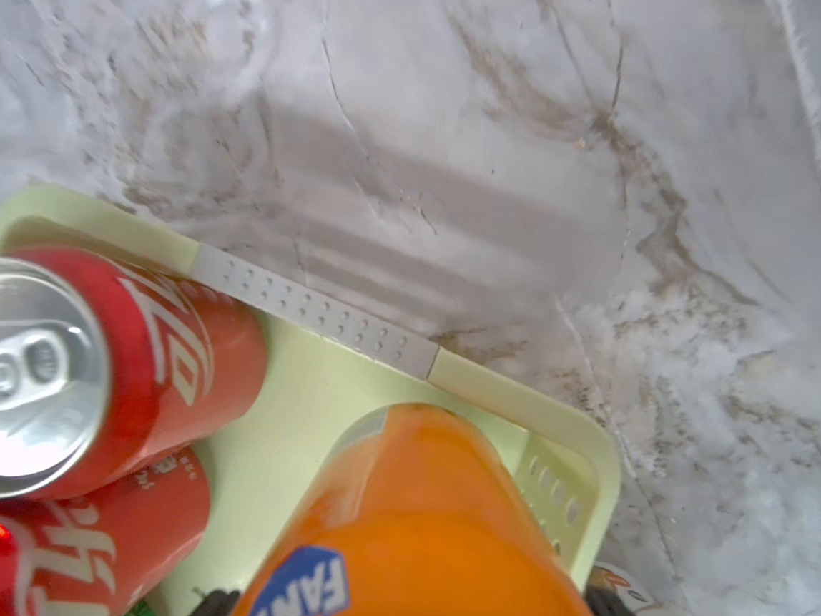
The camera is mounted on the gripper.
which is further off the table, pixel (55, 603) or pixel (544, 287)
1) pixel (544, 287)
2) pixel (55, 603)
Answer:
2)
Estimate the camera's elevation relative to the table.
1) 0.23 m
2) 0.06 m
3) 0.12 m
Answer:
1)
